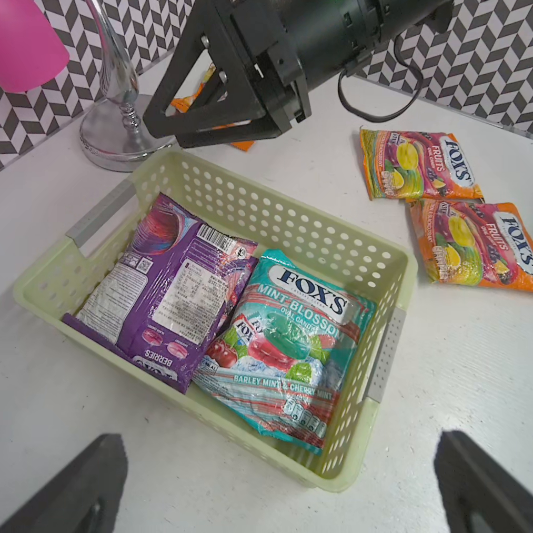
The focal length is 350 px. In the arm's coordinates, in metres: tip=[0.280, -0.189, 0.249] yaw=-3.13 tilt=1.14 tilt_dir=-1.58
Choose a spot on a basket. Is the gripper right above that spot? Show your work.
Basket: at (333, 249)
Spot straight below the gripper: (249, 503)
Offset right in the picture: about 0.086 m
Offset up in the picture: about 0.203 m
Picture right, in the arm's axes = (cos(yaw), sin(yaw)) = (cos(-3.13), sin(-3.13)) = (-1.000, -0.012)
Picture up, in the arm's axes = (-sin(yaw), cos(yaw)) = (0.012, -1.000)
Move = offset right * picture right + offset up * picture up = 0.086 * (-1.000, -0.012) + 0.203 * (0.012, -1.000) = (-0.084, -0.204) m
Goal = tip + move = (0.280, -0.189) + (-0.084, -0.204) = (0.196, -0.393) m
Length of the move = sqrt((-0.084)^2 + (-0.204)^2) = 0.221 m
Lined up (within 0.02 m)? 0.221 >= 0.02, so no
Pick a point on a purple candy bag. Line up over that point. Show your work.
Purple candy bag: at (154, 313)
Spot straight below the gripper: (249, 503)
Offset right in the picture: about -0.089 m
Offset up in the picture: about 0.132 m
Picture right, in the arm's axes = (cos(yaw), sin(yaw)) = (cos(-3.13), sin(-3.13)) = (-1.000, -0.012)
Picture up, in the arm's axes = (-sin(yaw), cos(yaw)) = (0.012, -1.000)
Move = offset right * picture right + offset up * picture up = -0.089 * (-1.000, -0.012) + 0.132 * (0.012, -1.000) = (0.091, -0.131) m
Goal = tip + move = (0.280, -0.189) + (0.091, -0.131) = (0.371, -0.320) m
Length of the move = sqrt(0.091^2 + (-0.131)^2) = 0.160 m
Lined up already (within 0.02 m)? 0.160 >= 0.02, so no
